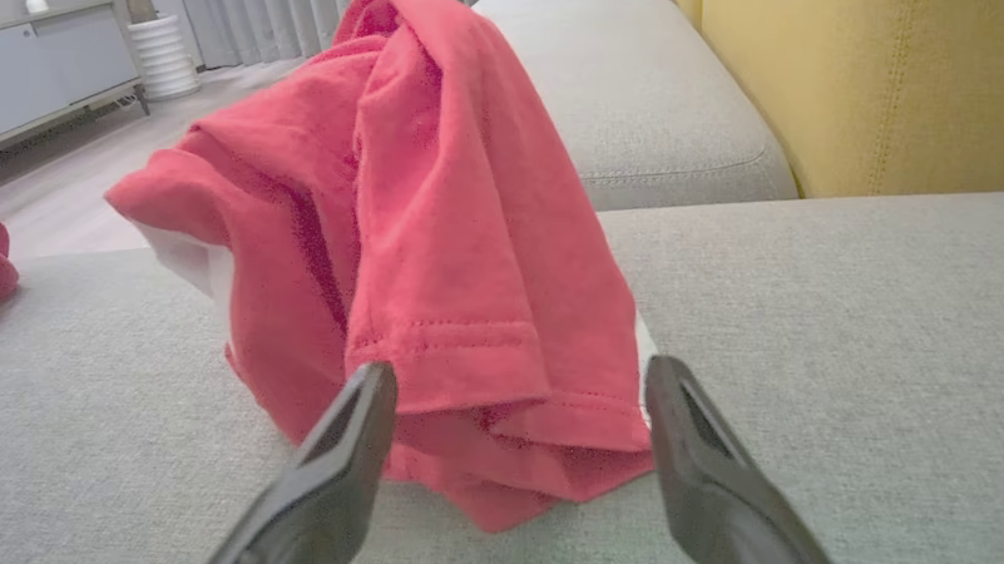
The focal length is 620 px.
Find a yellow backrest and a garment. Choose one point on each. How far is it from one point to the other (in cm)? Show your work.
Yellow backrest: pixel (998, 8), depth ≈ 39.5 cm
Garment: pixel (364, 202), depth ≈ 15.1 cm
Offset in the image plane ≈ 40.0 cm
Depth offset = 39.5 - 15.1 = 24.4 cm
Distance = sqrt(offset in the image plane^2 + depth offset^2) = sqrt(40.0^2 + 24.4^2) = 46.9 cm
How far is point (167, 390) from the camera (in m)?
0.276
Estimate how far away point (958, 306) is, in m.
0.252
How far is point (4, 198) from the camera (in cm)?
205.1
